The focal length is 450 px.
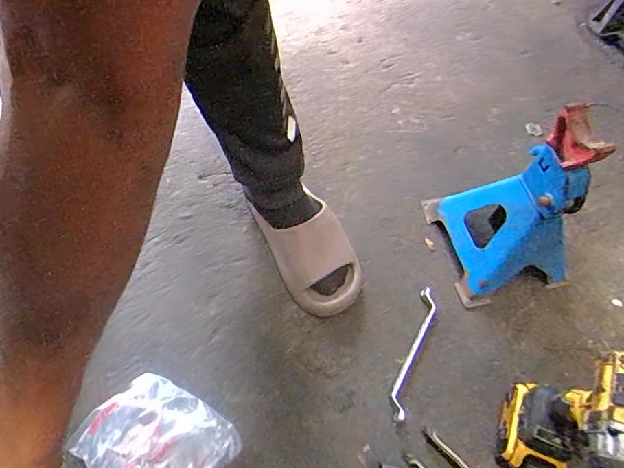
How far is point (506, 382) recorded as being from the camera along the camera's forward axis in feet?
2.305

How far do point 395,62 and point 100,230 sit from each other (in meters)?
0.863

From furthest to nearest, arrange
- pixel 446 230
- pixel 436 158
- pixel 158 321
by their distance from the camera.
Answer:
pixel 436 158 → pixel 446 230 → pixel 158 321

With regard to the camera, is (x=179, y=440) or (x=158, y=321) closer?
(x=179, y=440)

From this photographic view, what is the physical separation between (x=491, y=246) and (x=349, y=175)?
0.877ft

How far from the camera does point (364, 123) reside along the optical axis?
892 millimetres

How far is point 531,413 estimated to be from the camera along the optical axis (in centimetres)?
62.3

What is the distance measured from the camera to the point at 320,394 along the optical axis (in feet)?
2.194

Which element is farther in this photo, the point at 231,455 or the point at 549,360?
the point at 549,360

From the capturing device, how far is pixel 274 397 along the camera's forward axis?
66.0 cm

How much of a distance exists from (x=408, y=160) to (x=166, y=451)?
628 millimetres

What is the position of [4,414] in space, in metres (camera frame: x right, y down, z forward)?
(-0.183, 0.107, 0.258)

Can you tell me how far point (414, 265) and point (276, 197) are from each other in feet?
0.885

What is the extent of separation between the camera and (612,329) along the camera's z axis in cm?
75.9

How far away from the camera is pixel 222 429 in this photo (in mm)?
613

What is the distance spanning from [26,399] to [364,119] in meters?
0.760

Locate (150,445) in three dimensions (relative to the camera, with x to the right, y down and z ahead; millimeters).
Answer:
(-216, 281, 590)

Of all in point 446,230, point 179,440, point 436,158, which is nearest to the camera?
point 179,440

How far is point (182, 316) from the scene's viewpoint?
2.313ft

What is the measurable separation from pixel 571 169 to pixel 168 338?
61.2 cm

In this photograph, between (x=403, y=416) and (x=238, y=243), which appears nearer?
(x=403, y=416)

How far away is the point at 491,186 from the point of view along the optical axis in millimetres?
726

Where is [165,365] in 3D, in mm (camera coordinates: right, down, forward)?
(-217, 193, 654)
